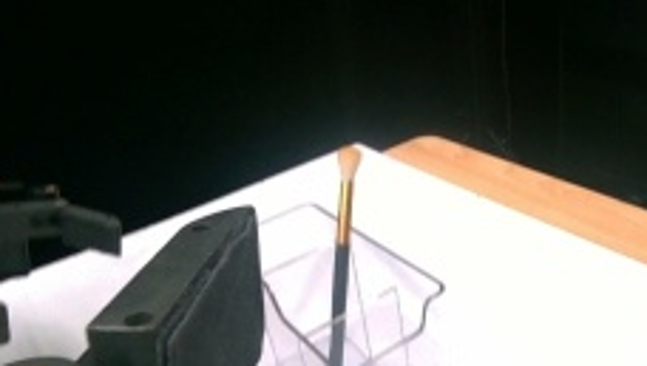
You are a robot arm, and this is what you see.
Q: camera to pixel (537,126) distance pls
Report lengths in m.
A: ~1.622 metres.
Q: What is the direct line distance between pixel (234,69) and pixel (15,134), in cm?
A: ~41.7 centimetres.
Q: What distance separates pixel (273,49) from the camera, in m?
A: ~1.359 metres.
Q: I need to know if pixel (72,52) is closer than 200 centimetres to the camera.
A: Yes.
